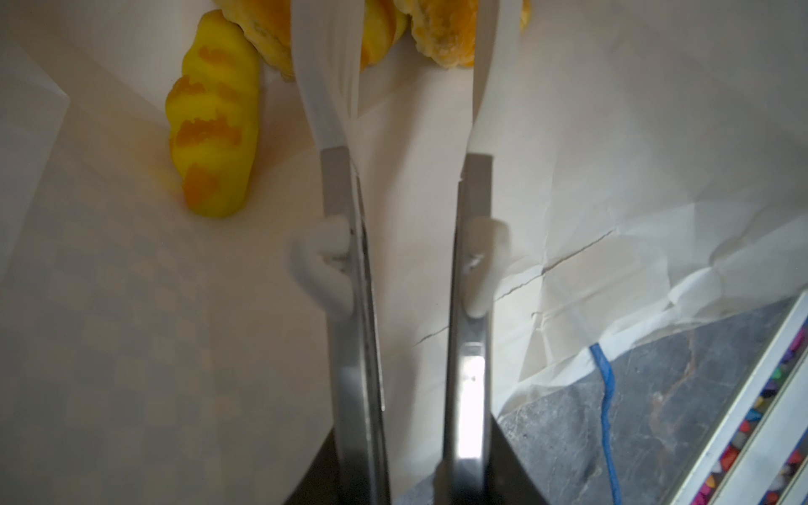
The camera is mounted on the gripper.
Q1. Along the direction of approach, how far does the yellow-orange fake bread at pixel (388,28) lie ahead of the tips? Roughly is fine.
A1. About 7 inches, forward only.

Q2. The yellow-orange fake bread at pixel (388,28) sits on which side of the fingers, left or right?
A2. Left for the yellow-orange fake bread at pixel (388,28).

